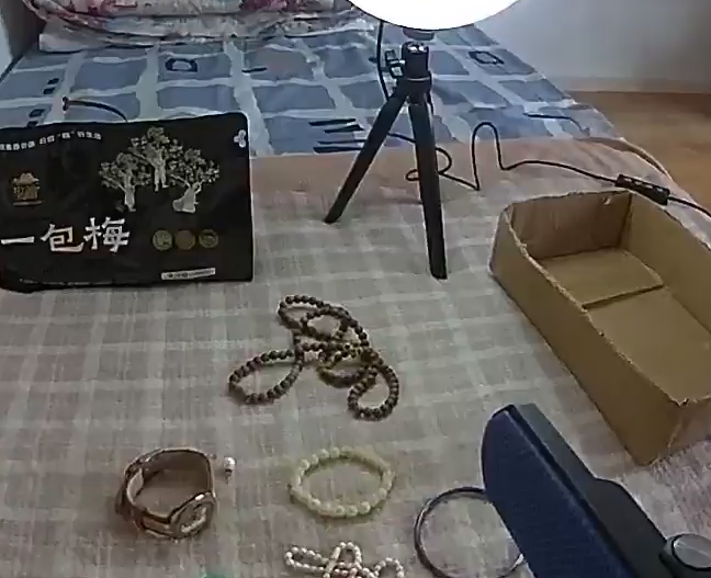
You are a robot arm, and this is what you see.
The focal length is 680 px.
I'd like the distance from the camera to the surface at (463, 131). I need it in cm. 92.1 centimeters.
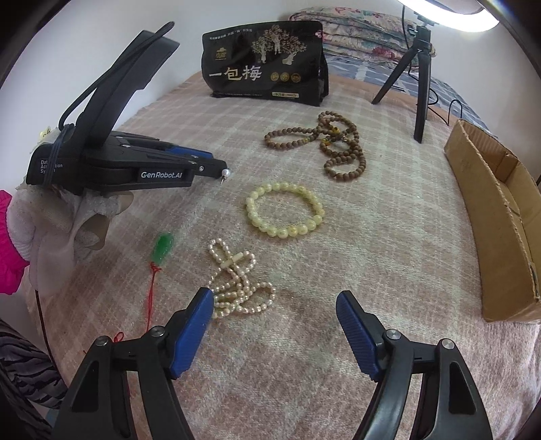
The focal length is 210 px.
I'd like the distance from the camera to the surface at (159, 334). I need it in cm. 7.0 centimeters.
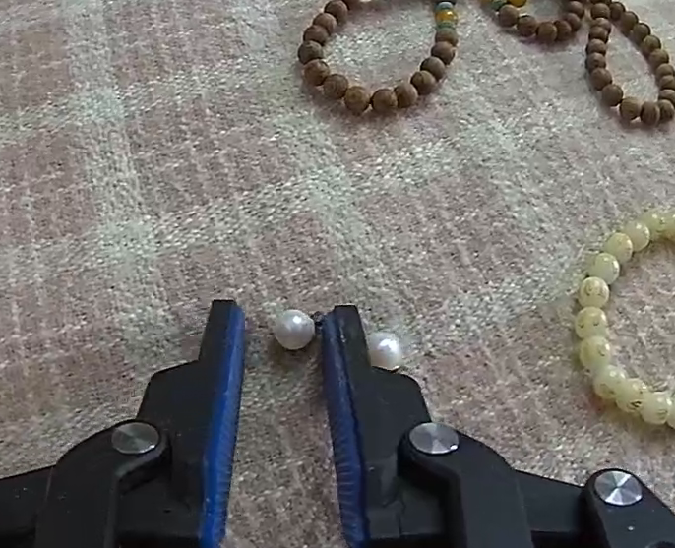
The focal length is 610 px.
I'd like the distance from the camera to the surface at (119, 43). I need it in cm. 15.0 centimeters.
